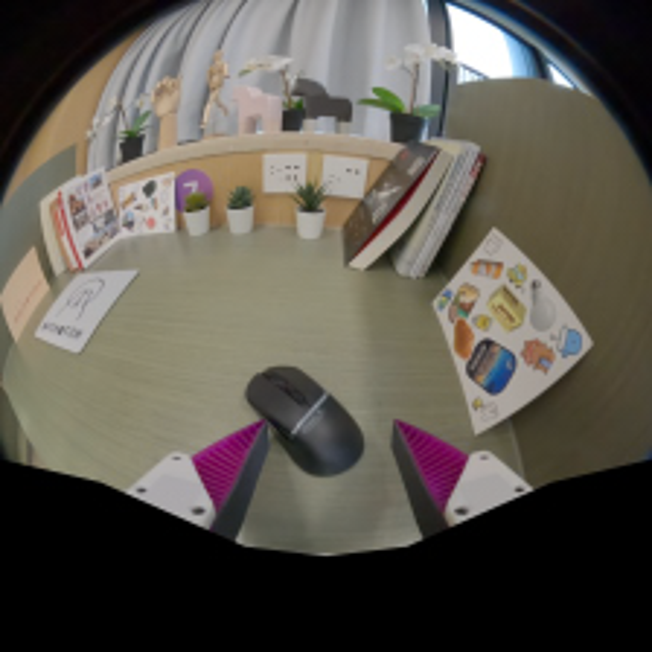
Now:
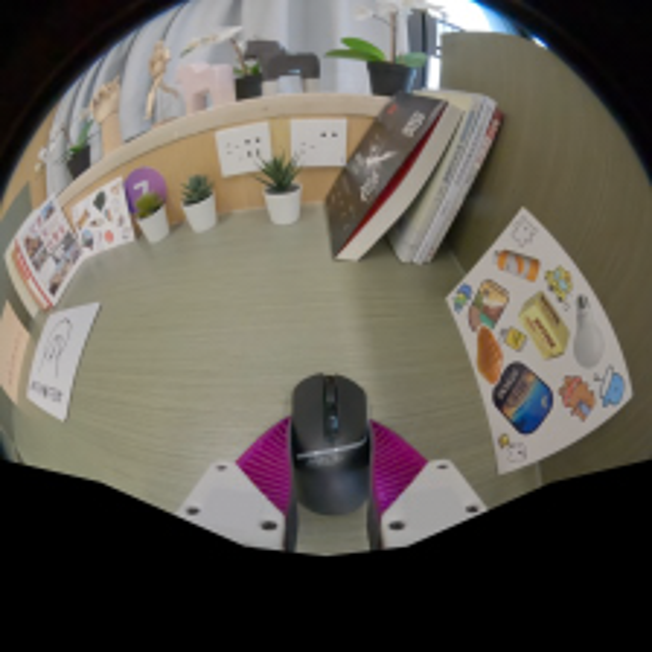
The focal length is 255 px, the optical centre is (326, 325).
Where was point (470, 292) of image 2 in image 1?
[450, 295]
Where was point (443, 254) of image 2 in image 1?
[434, 273]
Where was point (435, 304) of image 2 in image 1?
[423, 305]
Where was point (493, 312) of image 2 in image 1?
[467, 306]
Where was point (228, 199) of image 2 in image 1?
[265, 212]
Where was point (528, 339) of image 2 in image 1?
[493, 320]
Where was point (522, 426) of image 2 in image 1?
[491, 388]
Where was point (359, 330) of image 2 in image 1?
[360, 313]
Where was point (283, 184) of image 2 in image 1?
[312, 206]
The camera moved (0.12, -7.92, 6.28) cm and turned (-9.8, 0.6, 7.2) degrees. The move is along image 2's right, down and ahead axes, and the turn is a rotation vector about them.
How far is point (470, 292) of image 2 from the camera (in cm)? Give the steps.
Same point in image 1: (450, 295)
Lens distortion: too large to triangulate
Depth by eye ≈ 24.2 cm
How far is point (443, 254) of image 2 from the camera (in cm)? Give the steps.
Same point in image 1: (434, 273)
Lens distortion: too large to triangulate
Depth by eye ≈ 33.1 cm
